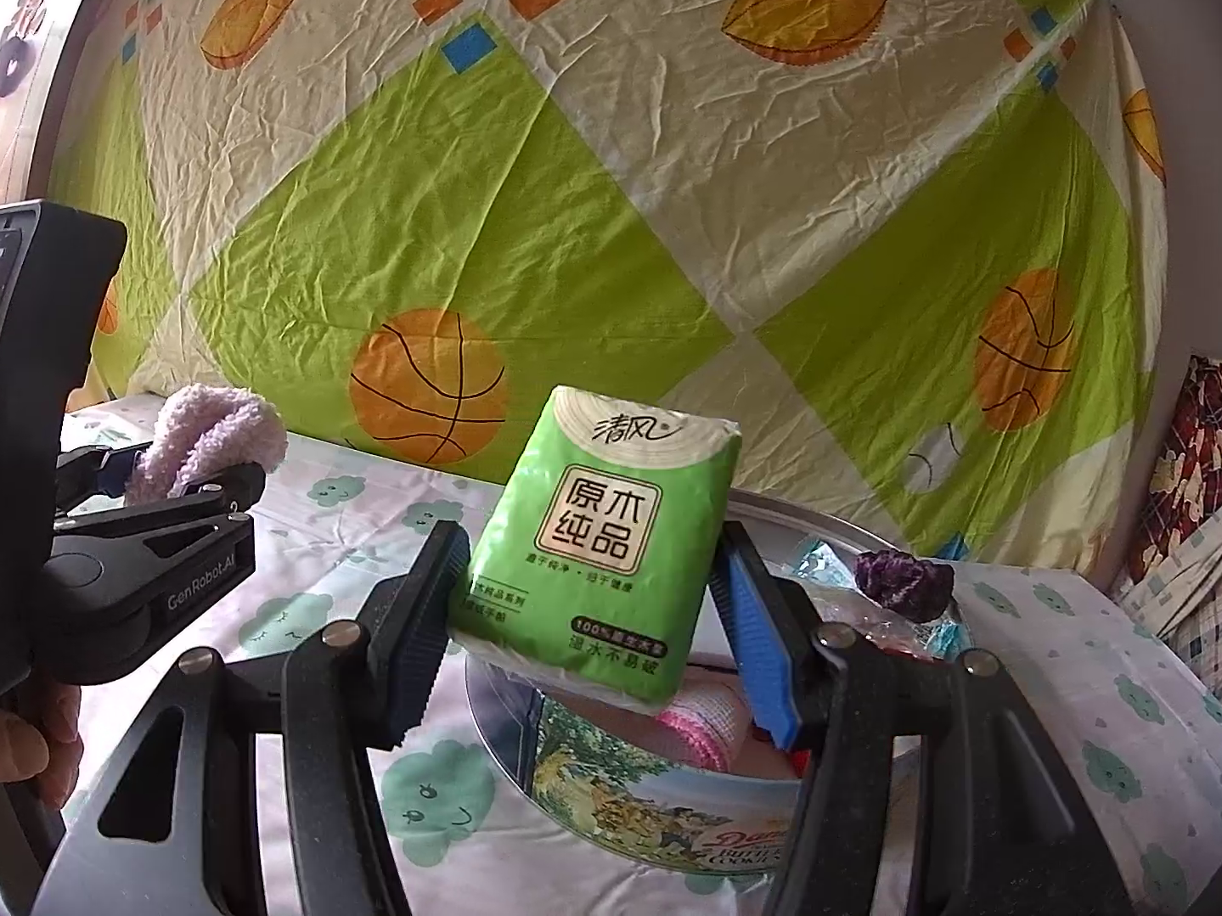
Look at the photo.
Query: is the green tissue pack thinner than 7.5 centimetres across
(Y/N)
Result: Y
Query: The green basketball-print sheet near (440, 136) or the green tissue pack, farther from camera? Reply in plain English.
Result: Depth comparison of the green basketball-print sheet near (440, 136) and the green tissue pack: the farther is the green basketball-print sheet.
